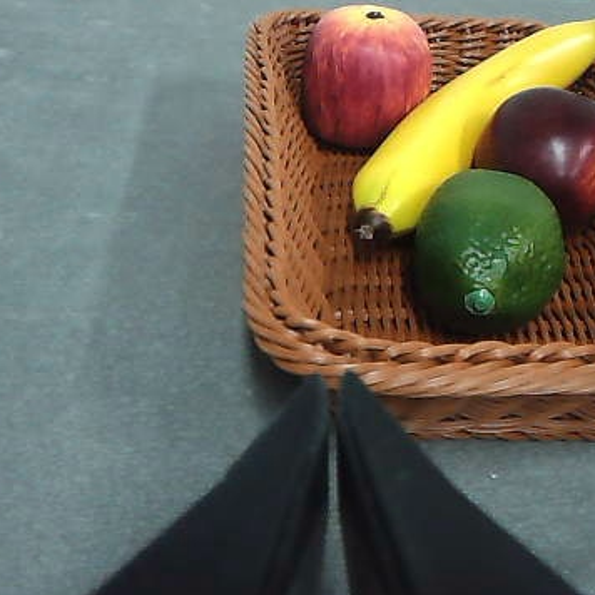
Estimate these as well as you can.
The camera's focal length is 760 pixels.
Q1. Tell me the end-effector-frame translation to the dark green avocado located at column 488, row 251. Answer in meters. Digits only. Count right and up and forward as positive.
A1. [+0.054, -0.036, +0.141]

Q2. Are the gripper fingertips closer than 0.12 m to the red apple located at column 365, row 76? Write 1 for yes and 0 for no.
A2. 0

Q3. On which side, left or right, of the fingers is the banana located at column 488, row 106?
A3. right

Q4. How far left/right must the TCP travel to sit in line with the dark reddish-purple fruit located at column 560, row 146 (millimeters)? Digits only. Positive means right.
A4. +97

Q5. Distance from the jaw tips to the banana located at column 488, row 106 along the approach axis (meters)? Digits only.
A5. 0.262

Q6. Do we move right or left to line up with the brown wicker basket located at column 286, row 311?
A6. left

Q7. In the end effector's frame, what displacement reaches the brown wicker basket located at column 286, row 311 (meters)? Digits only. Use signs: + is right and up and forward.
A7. [-0.014, -0.032, +0.089]

